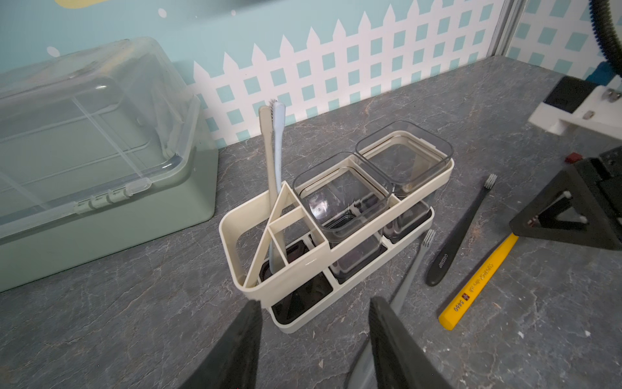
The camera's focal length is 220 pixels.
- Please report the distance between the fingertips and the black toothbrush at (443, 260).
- 8.4 in
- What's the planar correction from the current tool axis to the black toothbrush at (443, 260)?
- right by 5.8 in and down by 3.6 in
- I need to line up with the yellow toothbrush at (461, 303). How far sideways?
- right by 5.7 in
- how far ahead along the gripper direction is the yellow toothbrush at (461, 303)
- 3.2 in
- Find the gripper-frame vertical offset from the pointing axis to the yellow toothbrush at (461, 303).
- down by 4.1 in
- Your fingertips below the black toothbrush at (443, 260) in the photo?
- yes
